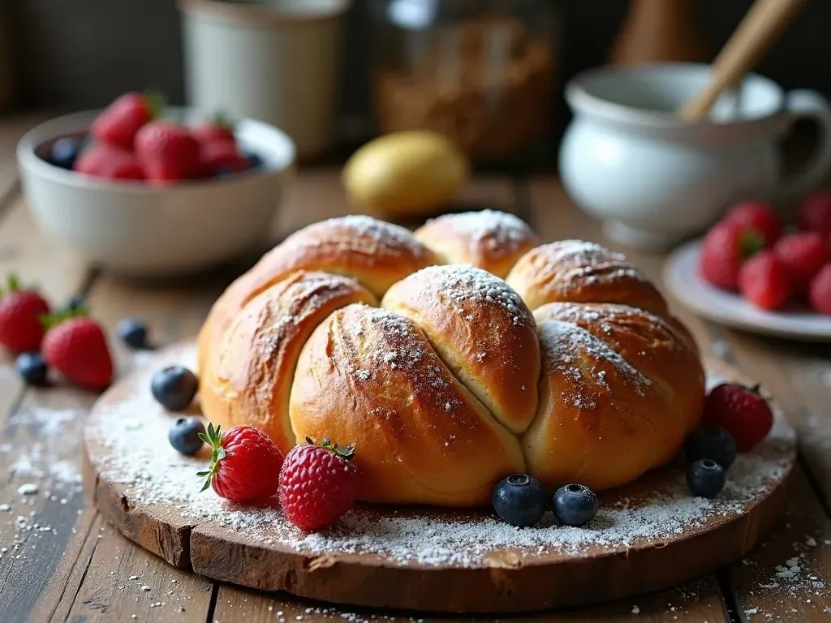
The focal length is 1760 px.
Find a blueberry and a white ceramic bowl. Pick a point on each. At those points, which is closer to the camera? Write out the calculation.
Blueberry: at (519, 499), depth: about 58.4 cm
White ceramic bowl: at (154, 211), depth: about 83.5 cm
Comparison: 58.4 < 83.5
Closer to the camera: blueberry
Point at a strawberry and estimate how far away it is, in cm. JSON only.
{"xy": [317, 484], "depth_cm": 57.5}
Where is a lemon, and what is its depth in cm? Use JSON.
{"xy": [406, 173], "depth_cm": 96.0}
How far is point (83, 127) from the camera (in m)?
0.917
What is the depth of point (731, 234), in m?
0.822
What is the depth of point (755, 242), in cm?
82.4
